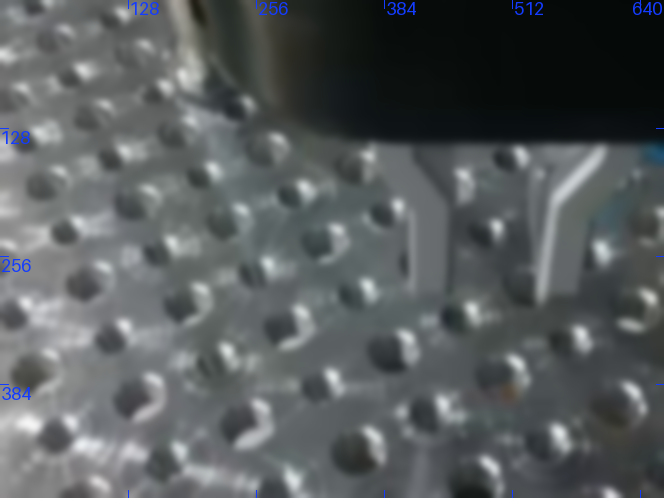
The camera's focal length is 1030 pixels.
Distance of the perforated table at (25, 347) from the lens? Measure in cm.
19.4

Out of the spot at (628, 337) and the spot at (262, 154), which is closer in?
spot at (628, 337)

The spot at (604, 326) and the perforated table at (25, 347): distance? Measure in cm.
10.6

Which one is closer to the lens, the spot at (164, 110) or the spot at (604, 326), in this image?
spot at (604, 326)

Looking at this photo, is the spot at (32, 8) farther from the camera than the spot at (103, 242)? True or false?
true

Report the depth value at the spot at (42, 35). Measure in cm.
24.6

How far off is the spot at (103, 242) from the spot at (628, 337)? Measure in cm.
10.3

